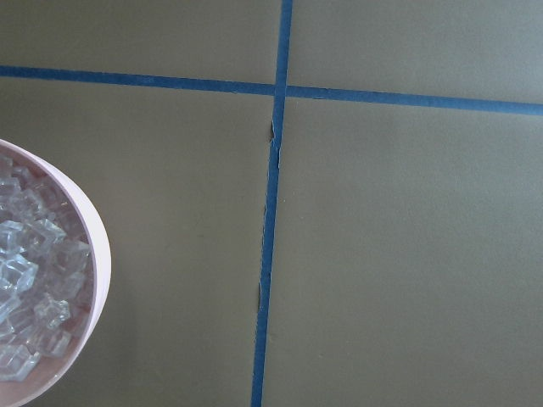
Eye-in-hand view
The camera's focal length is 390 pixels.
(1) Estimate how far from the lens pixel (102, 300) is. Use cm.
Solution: 30.1 cm
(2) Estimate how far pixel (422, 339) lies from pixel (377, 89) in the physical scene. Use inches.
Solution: 9.4 in
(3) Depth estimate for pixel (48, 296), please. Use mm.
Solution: 309 mm
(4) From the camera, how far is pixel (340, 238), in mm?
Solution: 366 mm
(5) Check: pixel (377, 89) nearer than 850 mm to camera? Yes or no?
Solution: Yes
